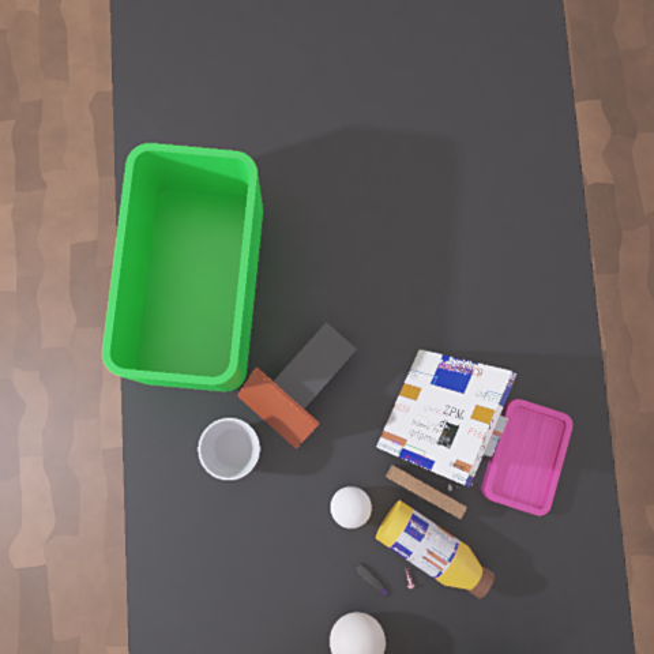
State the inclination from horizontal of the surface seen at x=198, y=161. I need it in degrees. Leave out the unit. 89
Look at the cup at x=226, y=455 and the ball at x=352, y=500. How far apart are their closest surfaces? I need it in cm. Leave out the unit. 9.2
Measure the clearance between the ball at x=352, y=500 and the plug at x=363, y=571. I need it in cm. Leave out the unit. 4.3
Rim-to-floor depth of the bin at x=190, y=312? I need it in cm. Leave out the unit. 12.4
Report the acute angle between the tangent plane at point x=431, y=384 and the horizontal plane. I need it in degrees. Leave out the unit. 55
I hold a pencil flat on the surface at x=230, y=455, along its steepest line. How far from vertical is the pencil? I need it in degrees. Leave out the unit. 90
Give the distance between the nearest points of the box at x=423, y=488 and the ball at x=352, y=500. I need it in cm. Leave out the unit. 2.9
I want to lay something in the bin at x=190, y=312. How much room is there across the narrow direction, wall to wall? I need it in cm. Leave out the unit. 11.4
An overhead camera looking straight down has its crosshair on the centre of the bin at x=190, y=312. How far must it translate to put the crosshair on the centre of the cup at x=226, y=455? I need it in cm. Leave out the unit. 18.5
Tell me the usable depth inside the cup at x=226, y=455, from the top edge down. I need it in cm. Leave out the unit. 4.8
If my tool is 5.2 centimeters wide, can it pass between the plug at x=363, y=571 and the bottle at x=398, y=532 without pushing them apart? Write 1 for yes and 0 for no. 0
